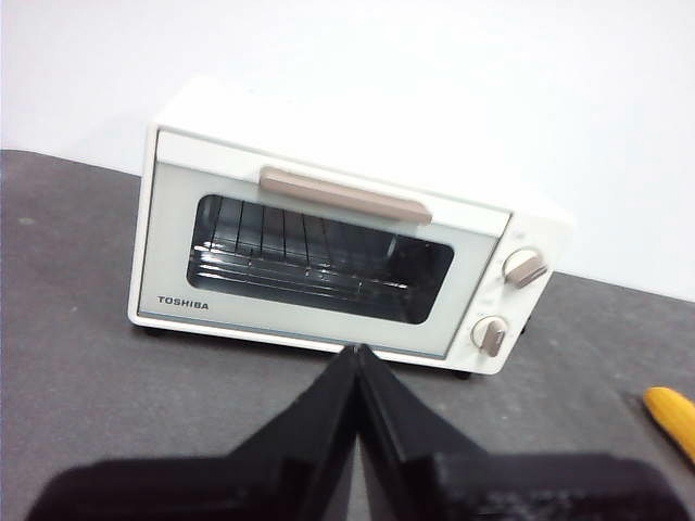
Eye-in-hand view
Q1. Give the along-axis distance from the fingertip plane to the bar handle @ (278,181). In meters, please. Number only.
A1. 0.250

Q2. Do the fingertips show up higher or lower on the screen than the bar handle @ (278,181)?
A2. lower

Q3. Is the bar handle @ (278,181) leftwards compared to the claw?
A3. yes

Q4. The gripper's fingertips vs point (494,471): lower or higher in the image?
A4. higher

